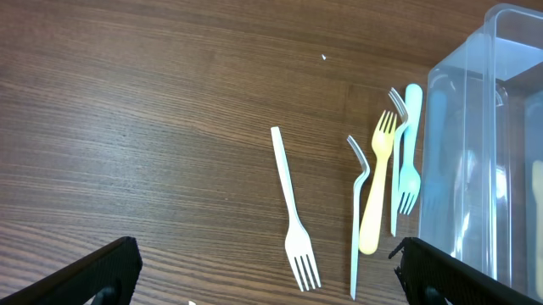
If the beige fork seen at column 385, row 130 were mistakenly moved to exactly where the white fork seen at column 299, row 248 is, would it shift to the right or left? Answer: Left
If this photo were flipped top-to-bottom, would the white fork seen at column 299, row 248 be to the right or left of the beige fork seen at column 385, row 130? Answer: Left
